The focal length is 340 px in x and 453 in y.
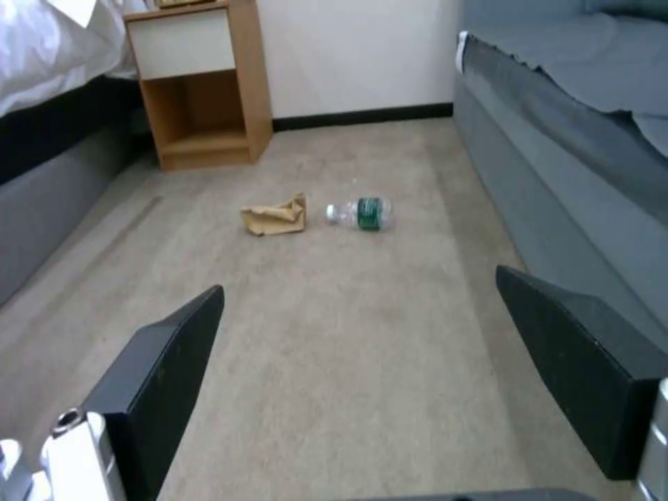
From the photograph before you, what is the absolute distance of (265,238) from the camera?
0.938 meters

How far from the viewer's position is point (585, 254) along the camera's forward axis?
47.0 centimetres

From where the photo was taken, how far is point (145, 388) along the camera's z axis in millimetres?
75

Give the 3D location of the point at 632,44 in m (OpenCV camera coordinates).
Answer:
(0.583, -0.297, 0.668)

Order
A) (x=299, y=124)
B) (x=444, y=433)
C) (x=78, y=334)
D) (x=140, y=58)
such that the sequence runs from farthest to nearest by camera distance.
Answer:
(x=299, y=124)
(x=140, y=58)
(x=78, y=334)
(x=444, y=433)

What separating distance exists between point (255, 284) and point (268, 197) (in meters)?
0.376

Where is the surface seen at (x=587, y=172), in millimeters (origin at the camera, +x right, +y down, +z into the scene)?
(335, -74, 451)

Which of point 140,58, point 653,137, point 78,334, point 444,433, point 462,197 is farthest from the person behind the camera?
point 140,58

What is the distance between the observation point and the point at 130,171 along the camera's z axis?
4.720ft

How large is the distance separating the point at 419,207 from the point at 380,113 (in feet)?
2.238

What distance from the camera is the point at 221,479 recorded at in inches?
18.81

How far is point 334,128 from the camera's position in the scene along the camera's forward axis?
1.559 m

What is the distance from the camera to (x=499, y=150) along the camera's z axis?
83.4cm

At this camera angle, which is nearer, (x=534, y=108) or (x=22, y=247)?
(x=534, y=108)

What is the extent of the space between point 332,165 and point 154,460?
1204mm

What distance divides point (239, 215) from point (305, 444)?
2.183 feet

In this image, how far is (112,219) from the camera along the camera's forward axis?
112.5 cm

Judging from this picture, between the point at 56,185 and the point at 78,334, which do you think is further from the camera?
the point at 56,185

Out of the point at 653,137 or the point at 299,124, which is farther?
the point at 299,124

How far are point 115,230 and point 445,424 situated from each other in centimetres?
103.9

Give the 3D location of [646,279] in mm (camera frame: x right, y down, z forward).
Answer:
(326, 25, 357)

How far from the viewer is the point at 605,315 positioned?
0.297 ft
